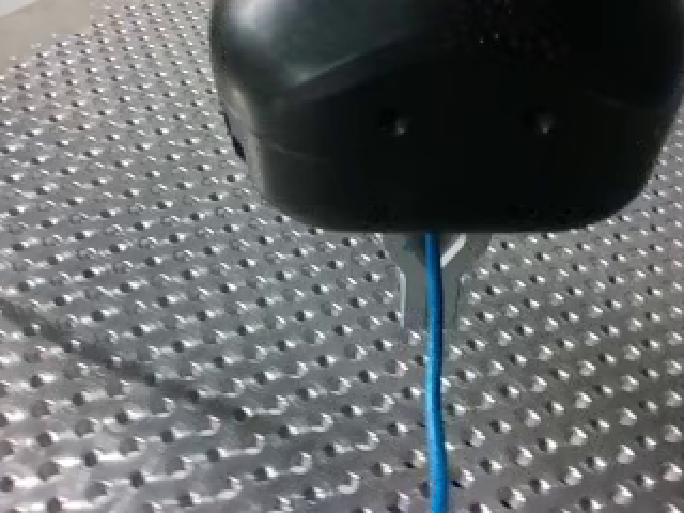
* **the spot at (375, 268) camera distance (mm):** 338
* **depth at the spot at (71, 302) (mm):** 304
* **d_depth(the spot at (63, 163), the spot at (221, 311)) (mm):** 72
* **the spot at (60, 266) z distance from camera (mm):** 320
